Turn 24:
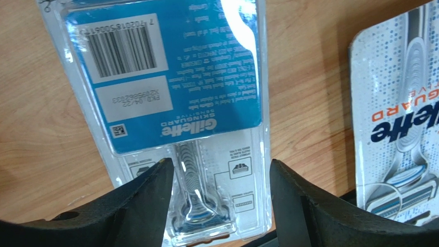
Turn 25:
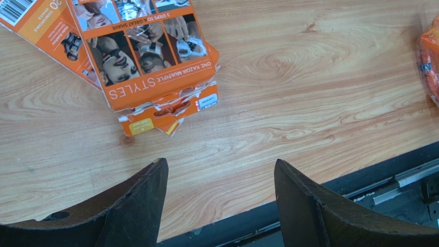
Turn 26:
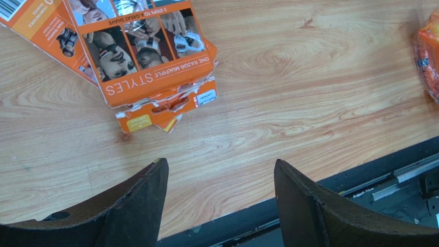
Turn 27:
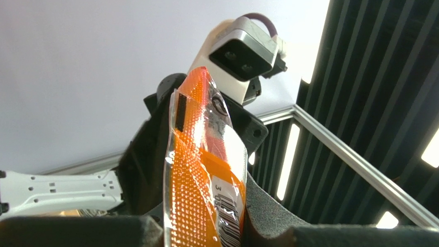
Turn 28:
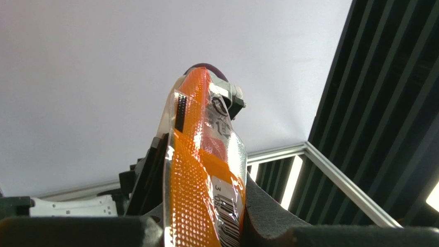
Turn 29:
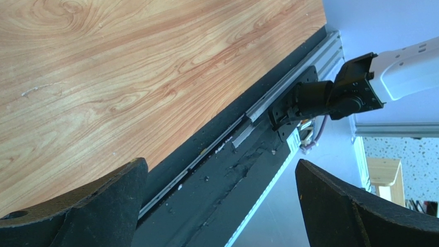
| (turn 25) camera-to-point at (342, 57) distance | 366 mm |
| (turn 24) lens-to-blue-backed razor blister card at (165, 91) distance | 129 mm |
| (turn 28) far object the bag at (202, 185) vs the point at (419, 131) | the point at (419, 131) |
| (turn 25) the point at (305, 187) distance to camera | 99 mm |
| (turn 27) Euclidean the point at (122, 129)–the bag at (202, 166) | 701 mm |
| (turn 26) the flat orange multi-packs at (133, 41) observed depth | 225 mm |
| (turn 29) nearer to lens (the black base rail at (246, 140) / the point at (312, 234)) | the point at (312, 234) |
